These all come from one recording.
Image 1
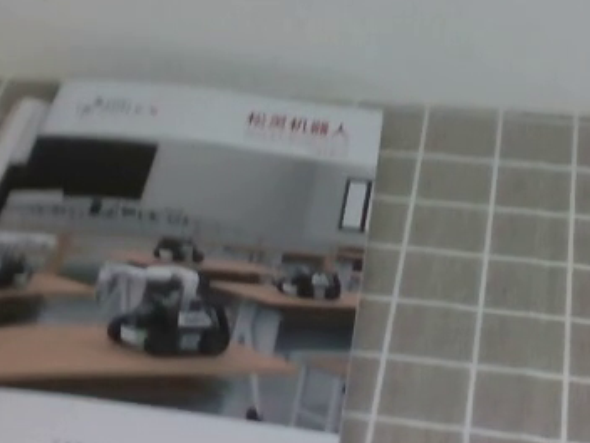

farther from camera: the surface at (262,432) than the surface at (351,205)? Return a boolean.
False
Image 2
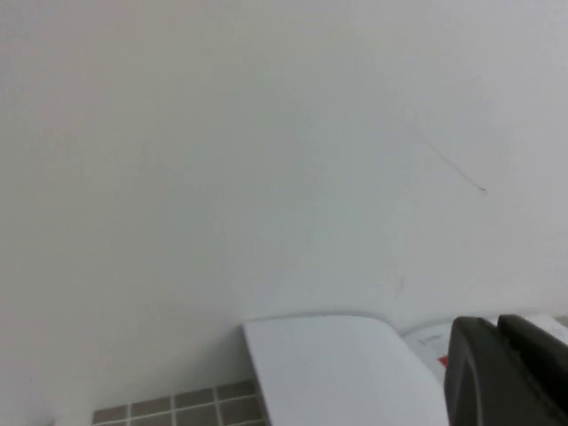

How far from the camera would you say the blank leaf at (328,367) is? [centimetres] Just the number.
58.4
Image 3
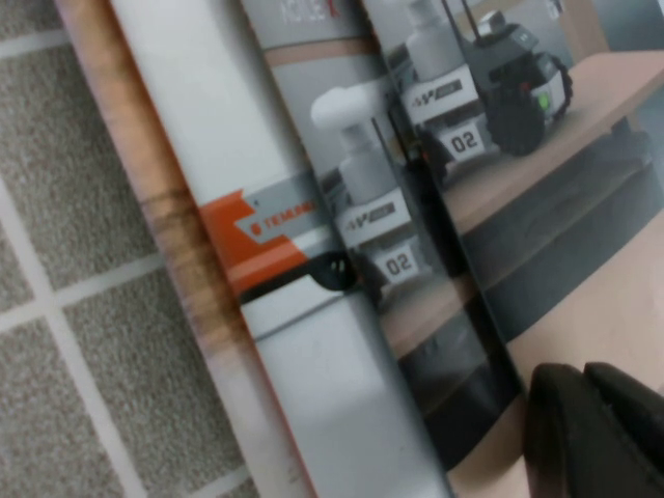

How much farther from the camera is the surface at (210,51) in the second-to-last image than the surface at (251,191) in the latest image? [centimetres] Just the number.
37.4
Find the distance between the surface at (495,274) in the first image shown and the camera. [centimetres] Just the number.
57.1
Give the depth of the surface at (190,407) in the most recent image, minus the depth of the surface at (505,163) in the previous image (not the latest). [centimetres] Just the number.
-50.2
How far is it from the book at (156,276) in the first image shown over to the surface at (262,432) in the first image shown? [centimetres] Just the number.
11.3
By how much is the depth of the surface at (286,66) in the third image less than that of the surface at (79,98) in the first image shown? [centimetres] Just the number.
55.1
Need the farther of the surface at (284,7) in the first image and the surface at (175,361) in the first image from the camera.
surface at (284,7) in the first image
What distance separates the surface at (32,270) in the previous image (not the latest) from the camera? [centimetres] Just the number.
52.1
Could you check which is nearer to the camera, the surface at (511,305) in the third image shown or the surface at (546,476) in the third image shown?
surface at (546,476) in the third image shown
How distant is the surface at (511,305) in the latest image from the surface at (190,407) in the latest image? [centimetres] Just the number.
6.5
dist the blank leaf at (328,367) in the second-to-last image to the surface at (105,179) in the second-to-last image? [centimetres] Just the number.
30.4
